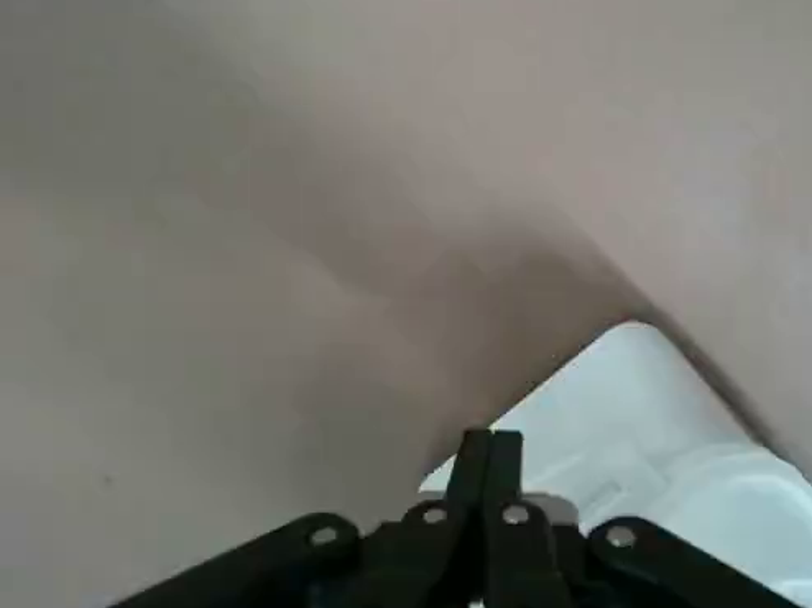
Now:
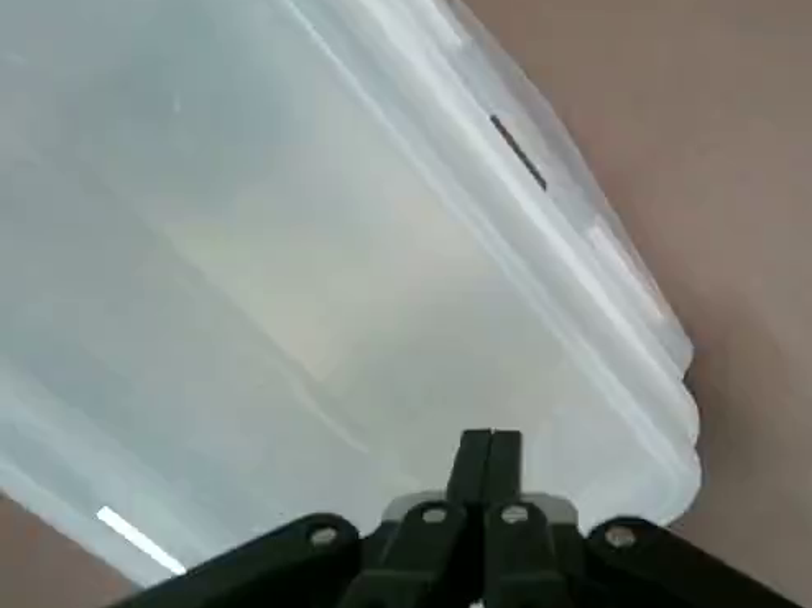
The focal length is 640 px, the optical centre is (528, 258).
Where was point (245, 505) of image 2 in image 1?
out of view
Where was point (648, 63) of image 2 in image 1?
out of view
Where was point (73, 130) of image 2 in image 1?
hidden
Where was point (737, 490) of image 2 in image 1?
out of view
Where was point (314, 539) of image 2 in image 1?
on the gripper
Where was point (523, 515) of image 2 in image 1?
on the gripper
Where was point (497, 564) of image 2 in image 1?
on the gripper
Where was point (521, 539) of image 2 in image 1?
on the gripper
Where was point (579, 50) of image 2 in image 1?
out of view
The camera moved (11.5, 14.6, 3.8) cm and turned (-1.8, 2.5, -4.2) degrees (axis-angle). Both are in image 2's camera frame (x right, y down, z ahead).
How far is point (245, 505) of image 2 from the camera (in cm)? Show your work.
In image 1: out of view, so can't triangulate
Estimated depth ≈ 29.5 cm
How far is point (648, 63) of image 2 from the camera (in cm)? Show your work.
In image 1: out of view, so can't triangulate
Estimated depth ≈ 26.5 cm
